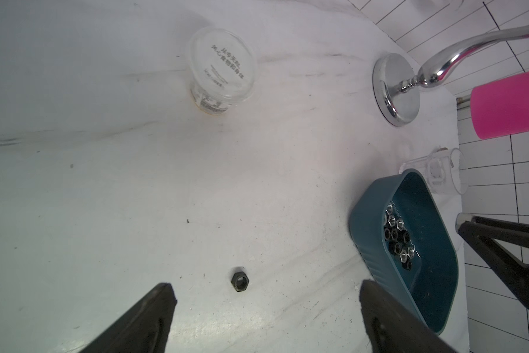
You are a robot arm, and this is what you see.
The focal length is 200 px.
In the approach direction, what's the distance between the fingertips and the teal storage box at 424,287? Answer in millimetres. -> Close to 184 mm.
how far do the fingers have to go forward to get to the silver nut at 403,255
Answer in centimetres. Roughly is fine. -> Something like 21 cm.
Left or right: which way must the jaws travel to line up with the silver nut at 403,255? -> Right for the silver nut at 403,255.
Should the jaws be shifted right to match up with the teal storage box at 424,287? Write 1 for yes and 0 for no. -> 1
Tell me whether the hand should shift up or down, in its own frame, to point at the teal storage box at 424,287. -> Go down.
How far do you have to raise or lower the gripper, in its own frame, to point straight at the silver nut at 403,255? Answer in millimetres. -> The gripper should go 203 mm down.
